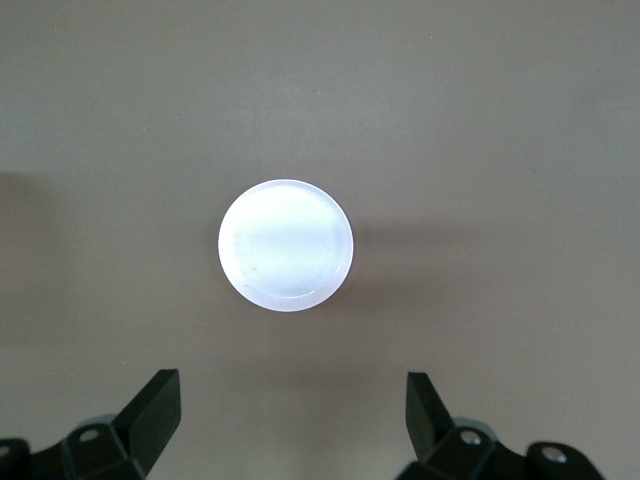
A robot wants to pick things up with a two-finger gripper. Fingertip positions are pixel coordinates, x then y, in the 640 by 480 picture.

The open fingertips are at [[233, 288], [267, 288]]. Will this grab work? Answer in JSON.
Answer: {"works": false, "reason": "slips"}

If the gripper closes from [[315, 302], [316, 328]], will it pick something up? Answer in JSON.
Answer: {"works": false, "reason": "finger_hits_object"}

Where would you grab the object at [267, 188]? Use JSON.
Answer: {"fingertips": [[242, 303], [258, 274]]}

